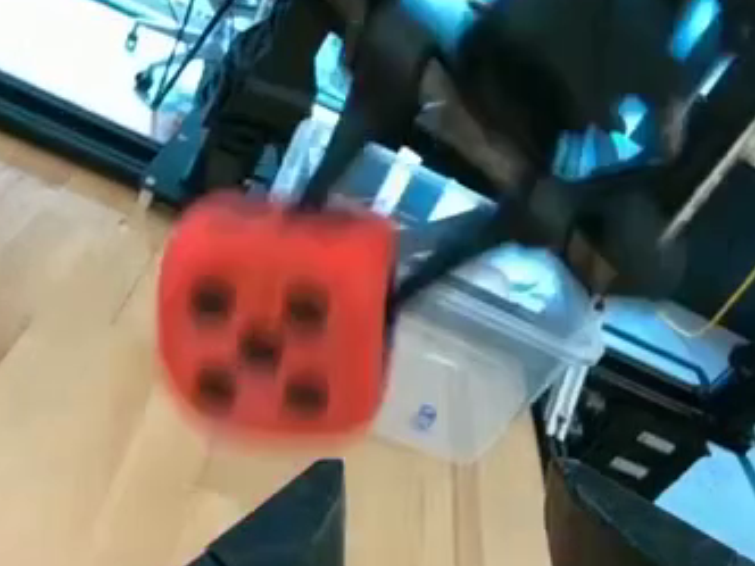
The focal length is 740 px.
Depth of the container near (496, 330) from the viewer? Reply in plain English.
Approximately 52.5 centimeters.
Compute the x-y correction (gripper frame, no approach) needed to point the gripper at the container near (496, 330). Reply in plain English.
Go 7.8 centimeters right and 10.0 centimeters down.
